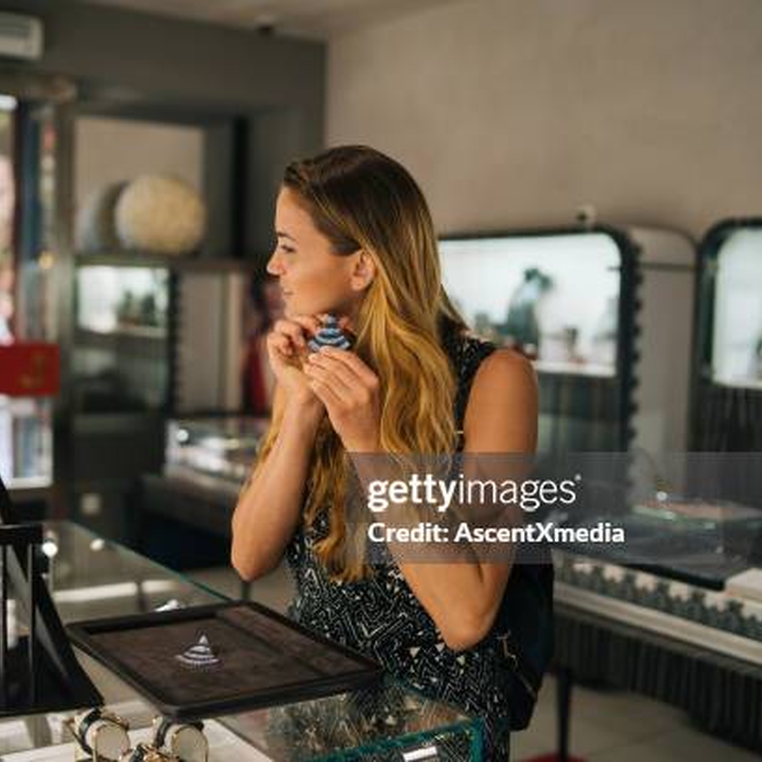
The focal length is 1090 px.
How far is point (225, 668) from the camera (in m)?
1.343
